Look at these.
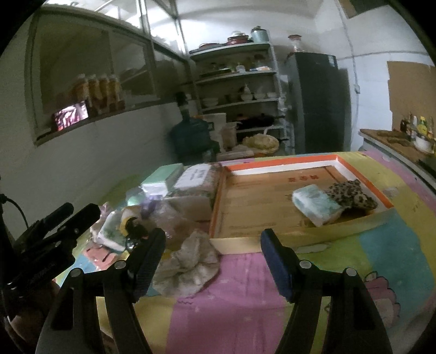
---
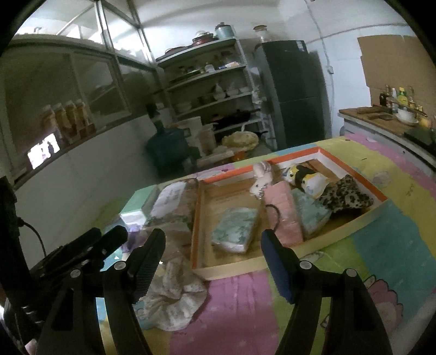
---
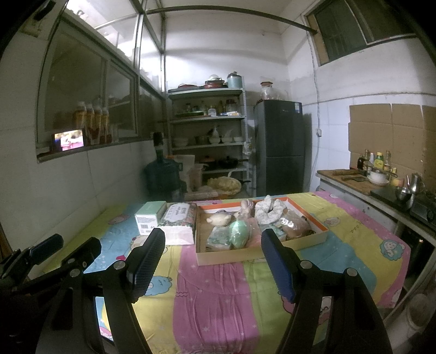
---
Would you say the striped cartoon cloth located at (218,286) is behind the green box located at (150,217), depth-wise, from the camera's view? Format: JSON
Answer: {"answer": false}
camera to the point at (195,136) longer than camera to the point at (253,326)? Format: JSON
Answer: {"answer": true}
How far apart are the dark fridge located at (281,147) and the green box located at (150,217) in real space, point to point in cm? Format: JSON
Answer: {"answer_cm": 192.9}
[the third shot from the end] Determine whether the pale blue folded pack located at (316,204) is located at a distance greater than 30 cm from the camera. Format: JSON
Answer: {"answer": false}
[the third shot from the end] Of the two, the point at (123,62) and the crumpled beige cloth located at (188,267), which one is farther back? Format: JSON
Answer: {"answer": "point at (123,62)"}
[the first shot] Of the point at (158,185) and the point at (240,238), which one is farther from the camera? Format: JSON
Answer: {"answer": "point at (158,185)"}
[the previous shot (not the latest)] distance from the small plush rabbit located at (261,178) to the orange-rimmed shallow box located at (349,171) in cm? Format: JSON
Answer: {"answer_cm": 17.6}
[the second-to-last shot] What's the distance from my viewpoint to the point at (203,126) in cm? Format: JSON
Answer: {"answer_cm": 143.1}
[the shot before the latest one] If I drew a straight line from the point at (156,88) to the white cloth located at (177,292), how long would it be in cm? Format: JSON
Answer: {"answer_cm": 220.3}
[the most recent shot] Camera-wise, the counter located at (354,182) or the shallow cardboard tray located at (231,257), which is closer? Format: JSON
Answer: {"answer": "shallow cardboard tray"}
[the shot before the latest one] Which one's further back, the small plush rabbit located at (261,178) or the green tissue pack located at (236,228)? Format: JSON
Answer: {"answer": "small plush rabbit"}
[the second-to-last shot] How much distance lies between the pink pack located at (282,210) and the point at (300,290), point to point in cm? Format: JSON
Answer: {"answer_cm": 15.3}
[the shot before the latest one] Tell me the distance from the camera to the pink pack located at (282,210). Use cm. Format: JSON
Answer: {"answer_cm": 20.1}
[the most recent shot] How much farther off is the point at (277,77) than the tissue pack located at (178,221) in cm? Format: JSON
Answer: {"answer_cm": 180.9}
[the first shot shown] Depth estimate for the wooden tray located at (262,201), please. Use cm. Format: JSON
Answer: {"answer_cm": 29.6}
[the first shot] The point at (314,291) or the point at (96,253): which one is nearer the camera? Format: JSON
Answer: {"answer": "point at (314,291)"}
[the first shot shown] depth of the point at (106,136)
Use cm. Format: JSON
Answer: {"answer_cm": 52.5}
